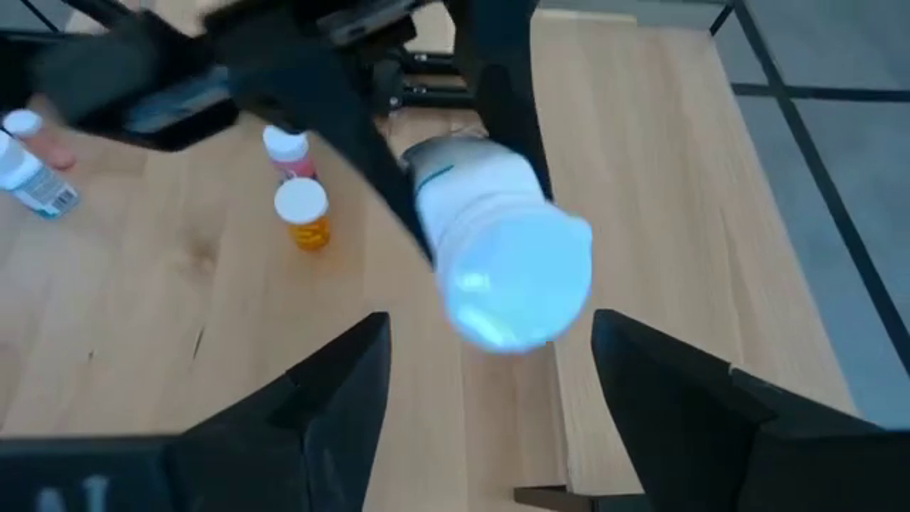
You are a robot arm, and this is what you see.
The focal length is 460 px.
Sorting the white bottle seen at (509,246) and the white cap seen at (302,199) by pixel x in descending order, which comes first, the white cap seen at (302,199) or the white bottle seen at (509,246)?
the white bottle
If a person has spotted the white bottle seen at (509,246), is looking leftward in the picture the right advice for finding the white cap seen at (302,199)?
yes
Suppose the white bottle seen at (509,246) and the white cap seen at (302,199) traded spots. Would the white bottle seen at (509,246) then be farther from the camera than the white cap seen at (302,199)?
yes
